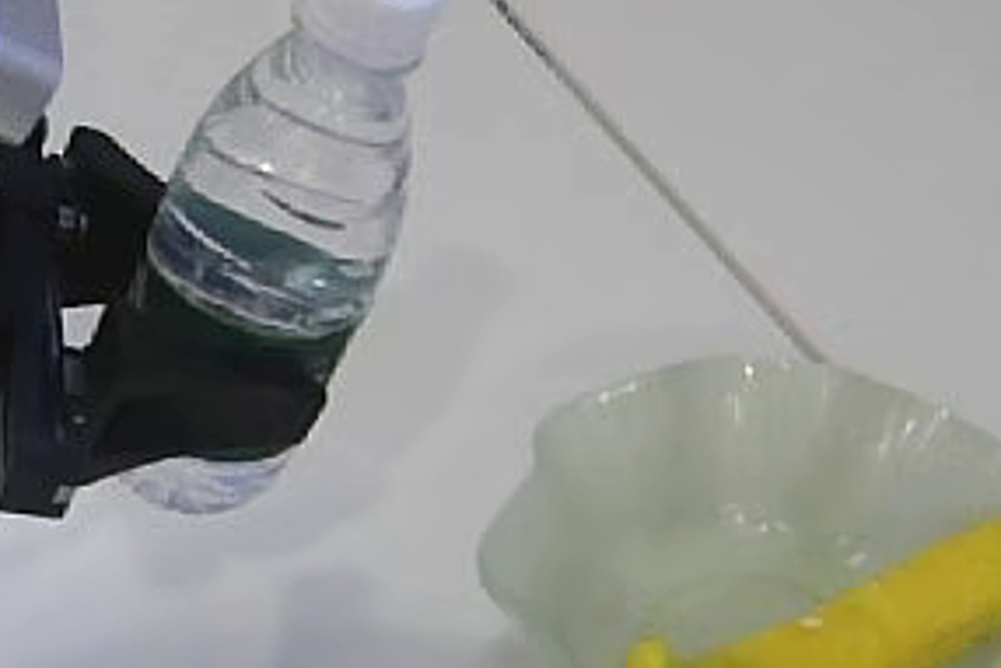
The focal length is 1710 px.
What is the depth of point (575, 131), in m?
0.823
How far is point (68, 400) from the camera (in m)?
0.445
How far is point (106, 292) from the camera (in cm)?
46.9
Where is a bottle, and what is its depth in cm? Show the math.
Position in the image: (285, 197)
Opposite edges: (210, 108), (404, 179)
Size in pixels = √((404 - 210)² + (179 - 108)²) = 207 px
Real size ≈ 5.2 cm
Depth = focal length · real size / size in pixels = 1710 · 5.2 / 207 = 43.0 cm
